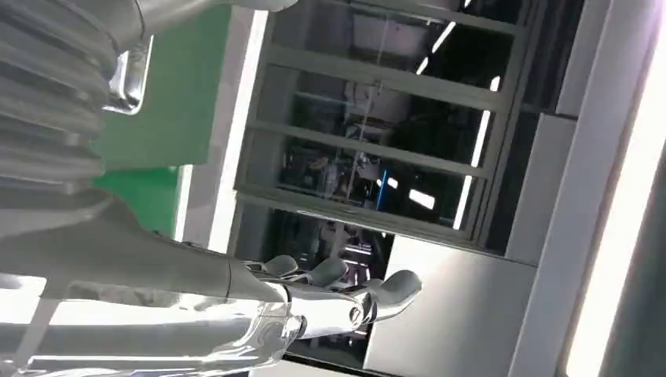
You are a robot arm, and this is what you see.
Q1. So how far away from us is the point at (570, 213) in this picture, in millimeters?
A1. 2563

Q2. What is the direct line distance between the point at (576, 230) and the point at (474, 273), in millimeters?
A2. 814

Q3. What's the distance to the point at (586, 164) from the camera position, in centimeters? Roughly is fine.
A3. 255

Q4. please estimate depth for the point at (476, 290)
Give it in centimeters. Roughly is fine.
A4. 267

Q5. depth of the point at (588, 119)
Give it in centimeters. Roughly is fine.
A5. 255

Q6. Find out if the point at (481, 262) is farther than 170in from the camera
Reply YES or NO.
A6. NO

